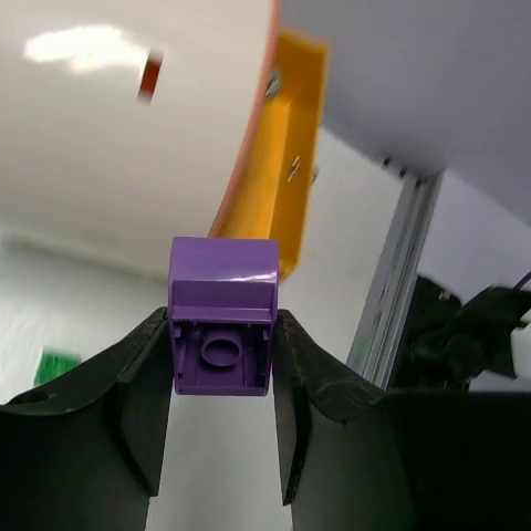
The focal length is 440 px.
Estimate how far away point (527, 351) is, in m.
0.38
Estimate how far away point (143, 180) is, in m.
0.24
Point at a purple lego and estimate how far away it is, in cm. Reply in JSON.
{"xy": [221, 277], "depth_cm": 12.6}
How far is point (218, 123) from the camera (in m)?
0.24
